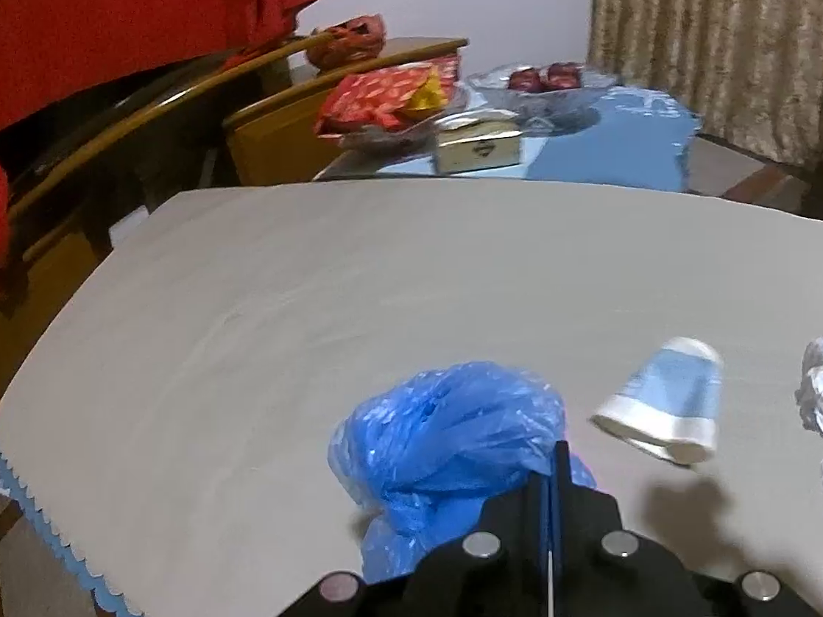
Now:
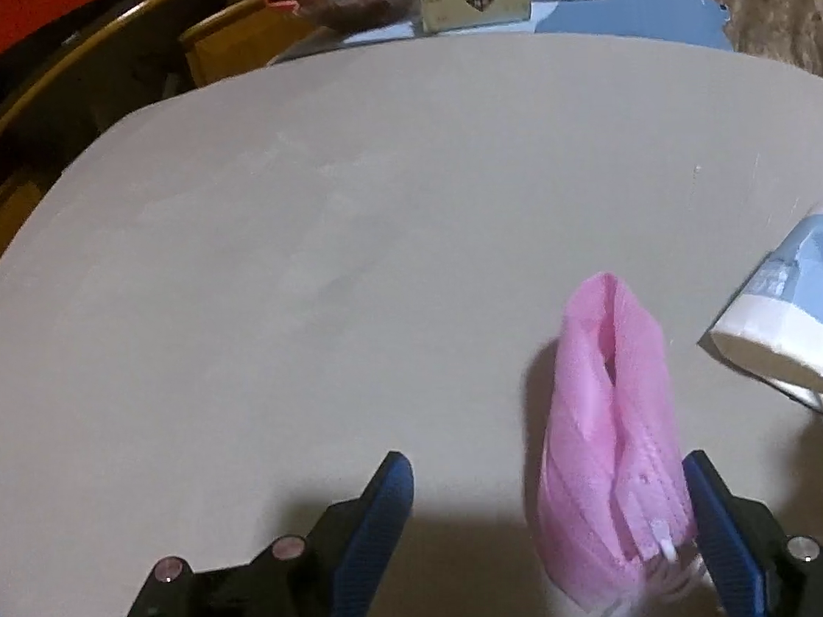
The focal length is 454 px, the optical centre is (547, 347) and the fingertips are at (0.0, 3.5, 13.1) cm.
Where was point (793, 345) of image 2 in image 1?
[635, 421]
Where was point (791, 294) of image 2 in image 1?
[638, 394]
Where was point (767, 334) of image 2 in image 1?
[621, 416]
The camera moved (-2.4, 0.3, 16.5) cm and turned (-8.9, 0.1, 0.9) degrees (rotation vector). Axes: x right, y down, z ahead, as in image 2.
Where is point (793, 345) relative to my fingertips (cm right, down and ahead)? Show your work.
Same point in image 1: (635, 421)
Lens distortion: too large to triangulate
Depth by eye ≈ 13.8 cm
Right of the camera ≈ 8.4 cm
Down from the camera ≈ -0.1 cm
From the fingertips = (right, down, depth) - fingertips = (8.4, -0.1, 13.8) - (0.0, 3.5, 13.1) = (8.4, -3.6, 0.7) cm
Between the fingers? no
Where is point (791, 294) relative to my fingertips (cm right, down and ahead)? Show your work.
Same point in image 1: (638, 394)
Lens distortion: too large to triangulate
Depth by eye ≈ 14.4 cm
Right of the camera ≈ 8.7 cm
Down from the camera ≈ -1.9 cm
From the fingertips = (right, down, depth) - fingertips = (8.7, -1.9, 14.4) - (0.0, 3.5, 13.1) = (8.7, -5.4, 1.3) cm
Between the fingers? no
